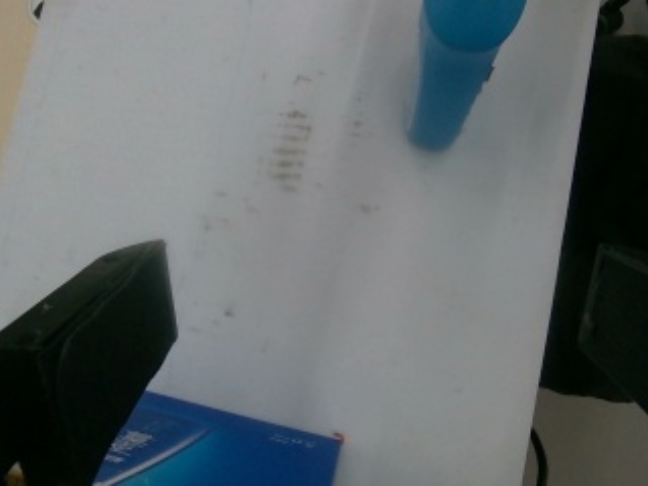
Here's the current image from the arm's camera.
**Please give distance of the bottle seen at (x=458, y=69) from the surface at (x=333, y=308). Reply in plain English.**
Straight-line distance, the bottle seen at (x=458, y=69) to the surface at (x=333, y=308): 20.6 cm.

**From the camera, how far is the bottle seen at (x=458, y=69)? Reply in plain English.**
The bottle seen at (x=458, y=69) lies at roughly 23.8 cm from the camera.

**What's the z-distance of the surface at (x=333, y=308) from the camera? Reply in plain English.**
In camera coordinates, the surface at (x=333, y=308) has a depth of 36.5 cm.

